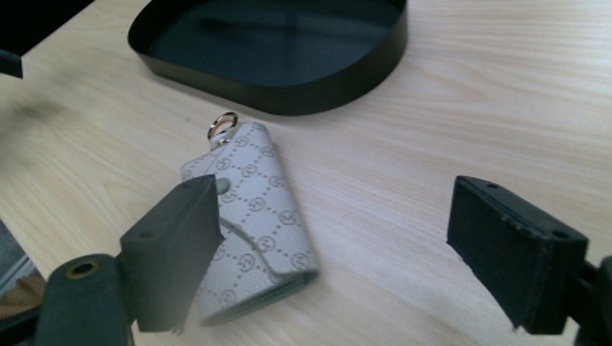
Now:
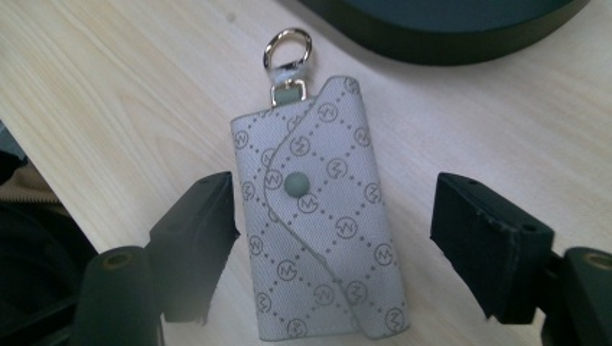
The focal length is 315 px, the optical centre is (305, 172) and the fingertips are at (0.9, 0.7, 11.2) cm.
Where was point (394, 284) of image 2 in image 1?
[298, 237]
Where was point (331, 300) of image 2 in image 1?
[252, 265]
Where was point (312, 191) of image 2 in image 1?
[232, 188]
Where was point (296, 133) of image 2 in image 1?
[220, 157]
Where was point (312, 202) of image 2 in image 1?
[232, 194]
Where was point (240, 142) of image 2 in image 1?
[186, 178]
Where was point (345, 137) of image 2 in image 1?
[254, 152]
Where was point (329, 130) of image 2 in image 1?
[243, 150]
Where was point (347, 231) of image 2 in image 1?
[257, 206]
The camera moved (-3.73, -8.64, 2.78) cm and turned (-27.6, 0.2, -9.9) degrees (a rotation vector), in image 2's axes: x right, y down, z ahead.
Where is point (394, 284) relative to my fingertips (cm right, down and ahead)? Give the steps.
In image 1: (298, 237)
Lens distortion: small
Without the rotation = (298, 237) rotated by (27.6, -0.2, 9.9) degrees = (299, 80)
Parallax in y = 80 - 284 = -204 px
Pixels from centre = 80 - 172 = -92 px
Depth = (focal length · move down - pixels from centre · move ahead) / parallax = (315 · (-8.64) - (-92) · 2.78) / (-204) = (-2721.6 - (-255.76)) / (-204) = -2465.84 / (-204) = 12.1 cm
Right of the camera = (x - centre x) · depth / focal length = (394 - 305) · 12.1 / 315 = 3.4 cm
Down from the camera = (y - centre y) · depth / focal length = (284 - 172) · 12.1 / 315 = 4.3 cm
Offset = (right, down, depth) - fingertips = (3.4, 4.3, 12.1) - (0.9, 0.7, 11.2) = (2.5, 3.6, 0.9) cm
Between the fingers? no
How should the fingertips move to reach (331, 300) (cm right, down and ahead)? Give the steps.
In image 1: (252, 265)
Lens distortion: small
Without the rotation = (252, 265) rotated by (27.6, -0.2, 9.9) degrees = (250, 100)
Parallax in y = 100 - 300 = -200 px
Pixels from centre = 100 - 172 = -72 px
Depth = (focal length · move down - pixels from centre · move ahead) / parallax = (315 · (-8.64) - (-72) · 2.78) / (-200) = (-2721.6 - (-200.16)) / (-200) = -2521.44 / (-200) = 12.6 cm
Right of the camera = (x - centre x) · depth / focal length = (331 - 305) · 12.6 / 315 = 1.0 cm
Down from the camera = (y - centre y) · depth / focal length = (300 - 172) · 12.6 / 315 = 5.1 cm
Offset = (right, down, depth) - fingertips = (1.0, 5.1, 12.6) - (0.9, 0.7, 11.2) = (0.1, 4.4, 1.4) cm
Between the fingers? no
